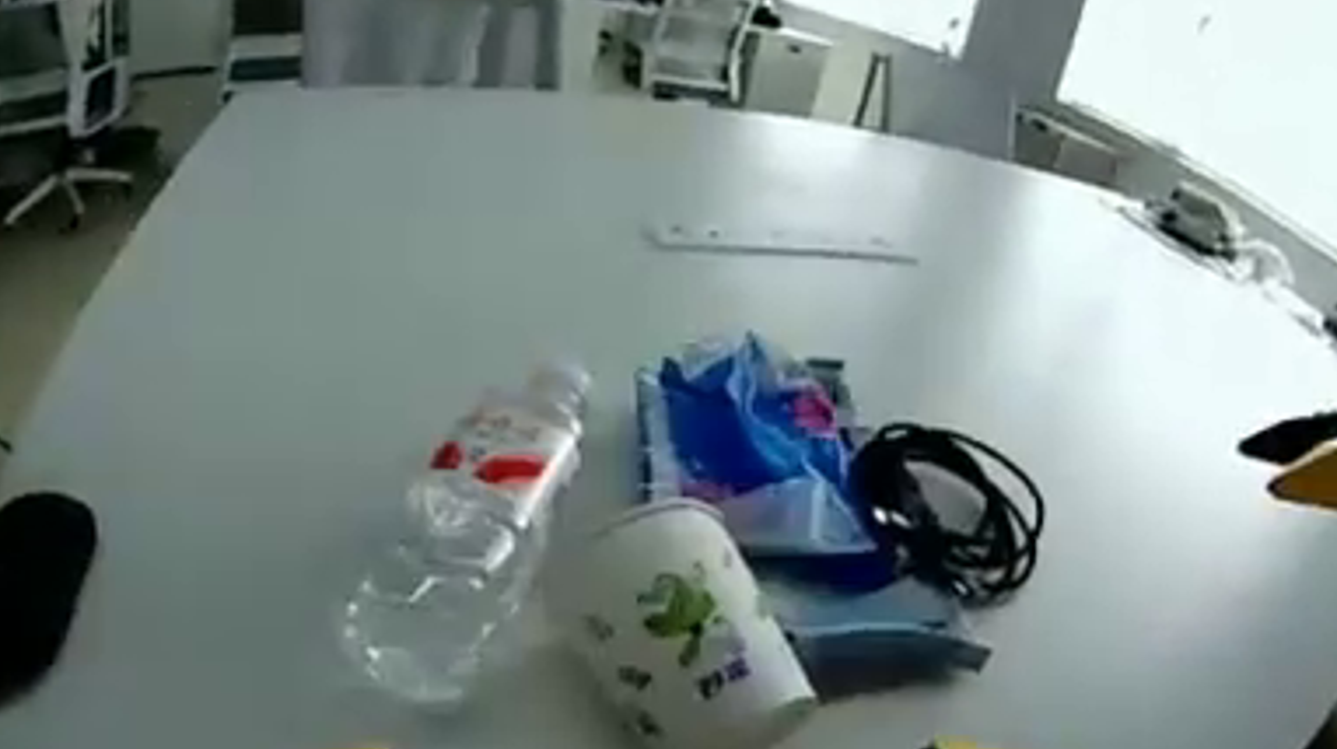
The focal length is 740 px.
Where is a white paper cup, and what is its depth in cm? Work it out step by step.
Position in the image: (659, 607)
Endpoints: (604, 684), (757, 594)
Size in pixels = √((757 - 604)² + (684 - 594)²) = 178 px
Physical size ≈ 5.8 cm
Distance from the camera = focal length × physical size / size in pixels = 740 × 5.8 / 178 = 24.1 cm
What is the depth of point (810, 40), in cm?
326.9
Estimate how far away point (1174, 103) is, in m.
2.152
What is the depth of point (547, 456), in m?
0.279
